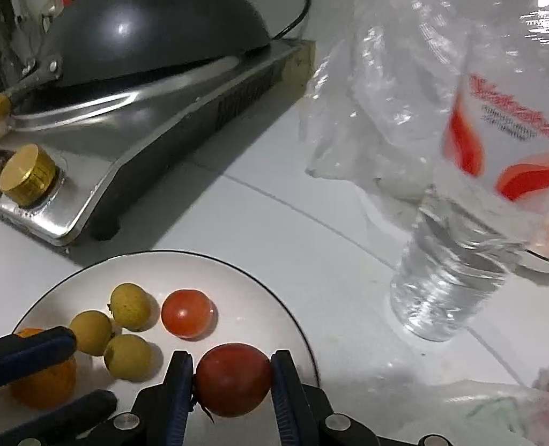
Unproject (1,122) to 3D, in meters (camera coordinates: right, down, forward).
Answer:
(-0.279, -0.122, 0.249)

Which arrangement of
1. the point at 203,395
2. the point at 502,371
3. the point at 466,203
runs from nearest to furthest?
the point at 203,395 → the point at 466,203 → the point at 502,371

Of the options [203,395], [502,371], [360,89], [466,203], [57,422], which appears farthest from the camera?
[360,89]

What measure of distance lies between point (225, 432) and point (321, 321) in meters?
0.087

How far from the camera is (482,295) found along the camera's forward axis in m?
0.148

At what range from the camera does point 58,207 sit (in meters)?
0.166

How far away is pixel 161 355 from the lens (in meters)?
0.163

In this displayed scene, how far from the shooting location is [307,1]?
0.403 meters

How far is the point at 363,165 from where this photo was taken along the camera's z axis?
0.283m

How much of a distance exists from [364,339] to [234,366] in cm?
10.8

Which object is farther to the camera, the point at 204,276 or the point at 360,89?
the point at 360,89

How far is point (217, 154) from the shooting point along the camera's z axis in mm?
327

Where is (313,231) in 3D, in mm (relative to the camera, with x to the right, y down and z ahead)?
(30, 6, 249)

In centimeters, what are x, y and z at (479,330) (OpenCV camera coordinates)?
(14.3, 6.6, 18.7)

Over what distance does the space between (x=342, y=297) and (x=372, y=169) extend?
126 mm

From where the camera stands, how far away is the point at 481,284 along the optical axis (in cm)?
14.4

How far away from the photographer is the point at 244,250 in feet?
0.765

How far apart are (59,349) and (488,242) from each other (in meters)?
0.189

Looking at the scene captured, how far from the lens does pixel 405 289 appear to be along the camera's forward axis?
0.182m

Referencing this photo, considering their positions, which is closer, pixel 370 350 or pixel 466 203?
pixel 466 203

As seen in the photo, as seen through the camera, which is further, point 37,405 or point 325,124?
point 325,124

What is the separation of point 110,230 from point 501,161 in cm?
25.4

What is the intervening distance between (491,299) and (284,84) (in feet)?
1.319
